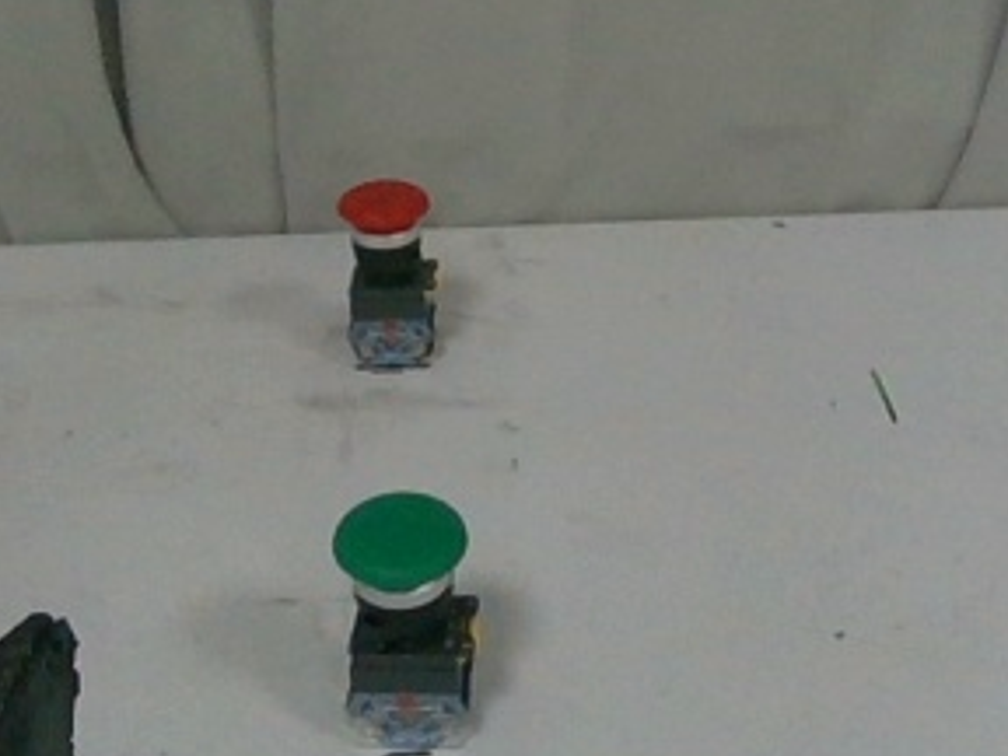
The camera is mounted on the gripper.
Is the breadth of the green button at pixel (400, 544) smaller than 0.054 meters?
Yes.

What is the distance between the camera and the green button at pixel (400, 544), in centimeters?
40.0 centimeters.

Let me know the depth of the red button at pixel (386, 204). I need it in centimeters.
57.9 centimeters.

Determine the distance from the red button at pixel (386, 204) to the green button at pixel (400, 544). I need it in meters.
0.211 meters.

